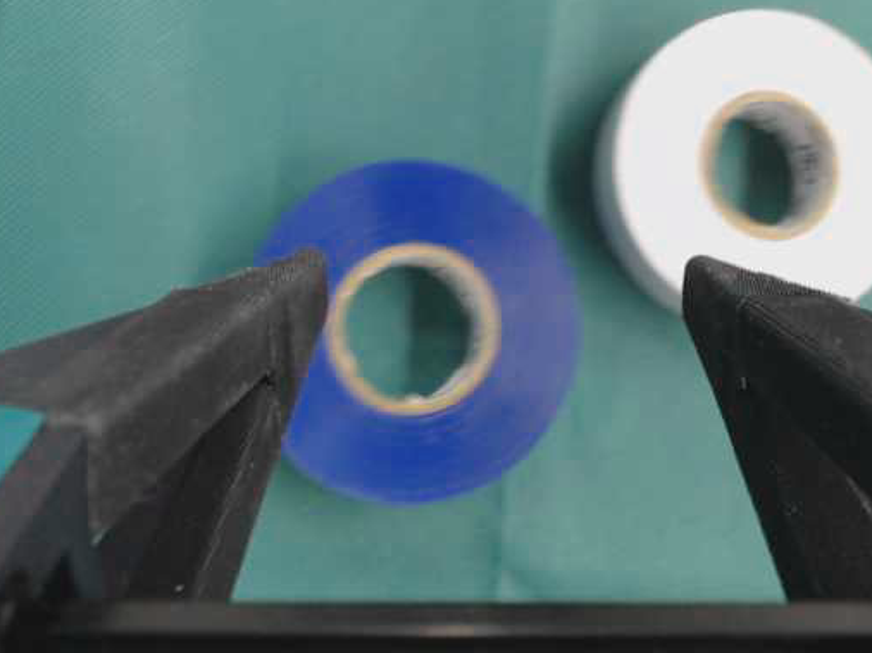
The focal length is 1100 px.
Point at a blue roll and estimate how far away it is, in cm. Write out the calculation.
Location: (369, 445)
Edge pixels: (399, 160), (448, 494)
Apparent span = sqrt((448 - 399)**2 + (494 - 160)**2) = 338 px
Actual span ~ 7.0 cm
Depth = focal length * actual span / apparent span = 1100 * 7.0 / 338 = 22.8 cm
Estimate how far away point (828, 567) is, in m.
0.123
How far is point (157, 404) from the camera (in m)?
0.109
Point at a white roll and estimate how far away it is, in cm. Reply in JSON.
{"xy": [771, 68], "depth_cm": 25.6}
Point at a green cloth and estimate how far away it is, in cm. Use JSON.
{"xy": [209, 19], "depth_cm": 24.8}
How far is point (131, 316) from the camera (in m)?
0.129
